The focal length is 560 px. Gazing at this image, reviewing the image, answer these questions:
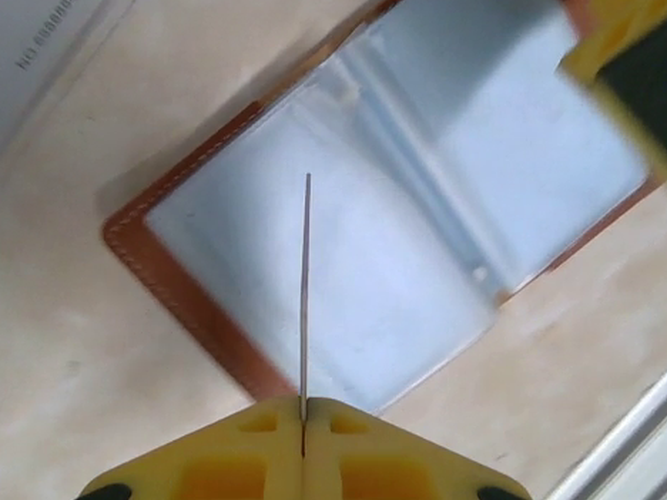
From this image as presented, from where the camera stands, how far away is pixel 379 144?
6.24 inches

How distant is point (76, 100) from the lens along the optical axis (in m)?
0.147

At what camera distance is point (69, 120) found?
14.8 centimetres

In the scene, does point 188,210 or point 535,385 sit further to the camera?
point 535,385

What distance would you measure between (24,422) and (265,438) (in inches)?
5.12

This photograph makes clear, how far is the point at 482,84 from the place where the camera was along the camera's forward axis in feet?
0.536

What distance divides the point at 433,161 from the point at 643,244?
93 mm

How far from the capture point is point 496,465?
0.217 metres

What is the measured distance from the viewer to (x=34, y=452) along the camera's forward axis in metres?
0.173

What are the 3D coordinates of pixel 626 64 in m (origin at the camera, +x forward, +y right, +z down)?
(0.098, 0.051, -0.032)

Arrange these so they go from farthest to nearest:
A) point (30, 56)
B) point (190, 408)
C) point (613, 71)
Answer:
point (190, 408) > point (30, 56) > point (613, 71)

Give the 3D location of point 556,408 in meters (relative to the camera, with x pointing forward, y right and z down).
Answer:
(0.216, 0.083, 0.059)

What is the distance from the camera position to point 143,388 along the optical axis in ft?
0.576

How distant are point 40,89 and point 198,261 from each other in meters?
0.063

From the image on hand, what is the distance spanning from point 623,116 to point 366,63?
68 mm

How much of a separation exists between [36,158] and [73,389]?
0.072 metres

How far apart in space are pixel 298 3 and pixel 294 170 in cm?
4.8

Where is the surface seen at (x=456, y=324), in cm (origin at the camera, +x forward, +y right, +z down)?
(17.7, 3.8, 2.3)

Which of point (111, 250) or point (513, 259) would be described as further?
point (513, 259)

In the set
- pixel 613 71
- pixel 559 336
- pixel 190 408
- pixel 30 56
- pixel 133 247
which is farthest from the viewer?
pixel 559 336

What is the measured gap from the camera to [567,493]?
0.229 meters

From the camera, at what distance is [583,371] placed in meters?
0.214
